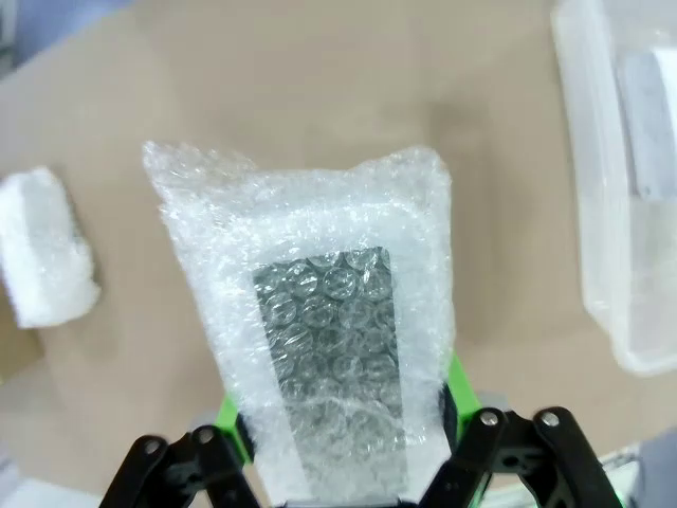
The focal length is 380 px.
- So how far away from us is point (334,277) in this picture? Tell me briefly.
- In camera coordinates, point (334,277) has a depth of 10.4 cm.
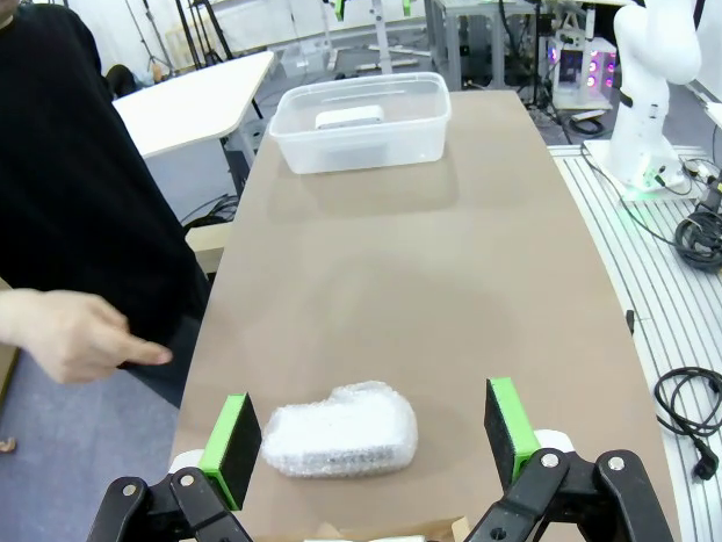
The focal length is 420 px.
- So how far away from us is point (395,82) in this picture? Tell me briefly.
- In camera coordinates, point (395,82) has a depth of 81.6 cm.
